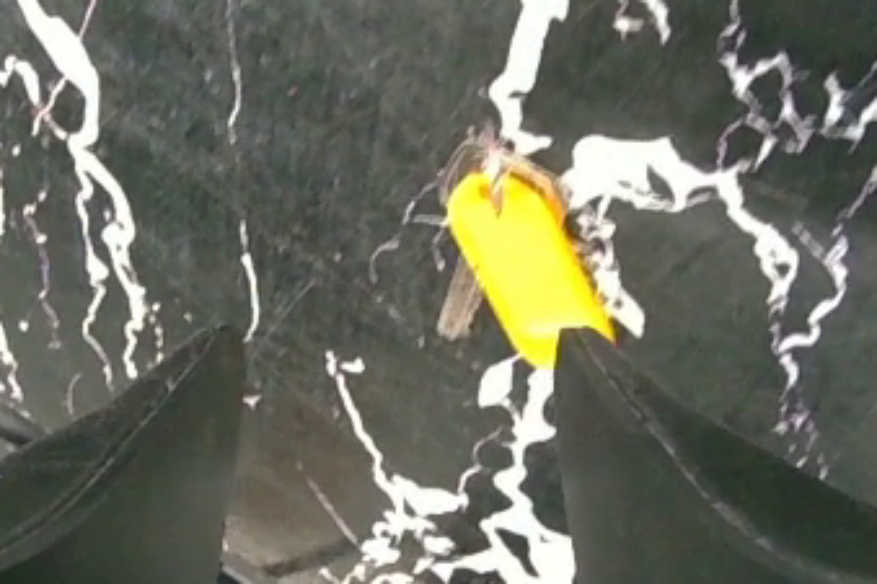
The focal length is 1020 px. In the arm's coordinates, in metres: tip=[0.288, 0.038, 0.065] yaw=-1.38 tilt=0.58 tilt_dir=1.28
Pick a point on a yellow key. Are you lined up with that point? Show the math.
Yellow key: at (513, 241)
Where the gripper would land: (544, 180)
Offset right in the picture ≈ -0.003 m
Offset up in the picture ≈ -0.013 m
Picture right, in the arm's axes = (cos(yaw), sin(yaw)) = (cos(-1.38), sin(-1.38)) = (0.190, -0.982)
Picture up, in the arm's axes = (-sin(yaw), cos(yaw)) = (0.982, 0.190)
Move = offset right × picture right + offset up × picture up = -0.003 × (0.190, -0.982) + (-0.013) × (0.982, 0.190) = (-0.013, 0.000) m
Target = tip + move = (0.288, 0.038) + (-0.013, 0.000) = (0.275, 0.038) m
Length of the move = √((-0.013)² + 0.000²) = 0.013 m
Lined up (within 0.02 m)? 0.013 < 0.02, so yes
